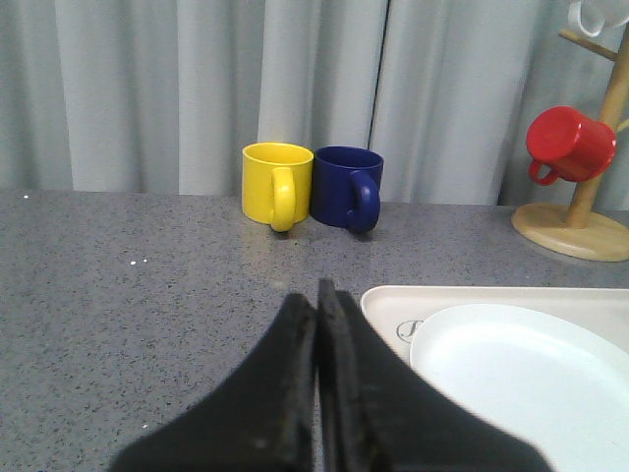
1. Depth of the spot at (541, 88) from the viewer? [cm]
66.5 cm
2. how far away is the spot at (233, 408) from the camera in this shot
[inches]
2.7 in
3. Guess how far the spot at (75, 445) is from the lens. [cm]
29.6 cm
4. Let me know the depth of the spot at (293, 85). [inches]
24.5 in
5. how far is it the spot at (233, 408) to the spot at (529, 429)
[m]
0.332 m
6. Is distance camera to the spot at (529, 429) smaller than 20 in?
yes
